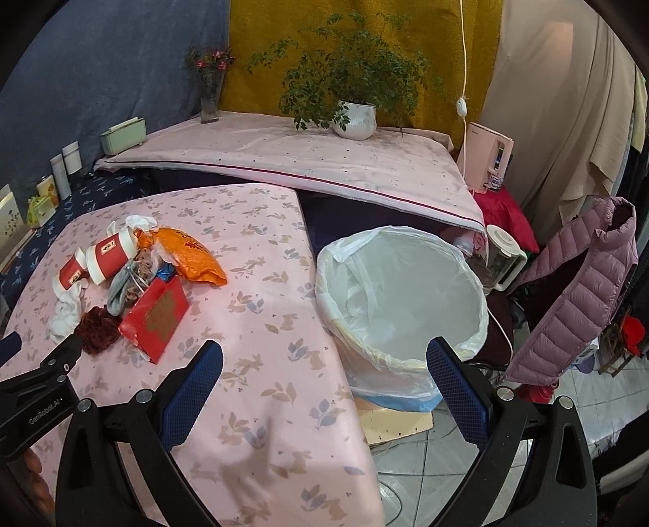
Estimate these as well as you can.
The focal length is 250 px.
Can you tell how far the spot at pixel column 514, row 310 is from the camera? 94.5cm.
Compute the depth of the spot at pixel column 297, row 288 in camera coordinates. I'd estimate 32.3cm.
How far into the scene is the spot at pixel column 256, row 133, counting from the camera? Depth: 77.6cm.
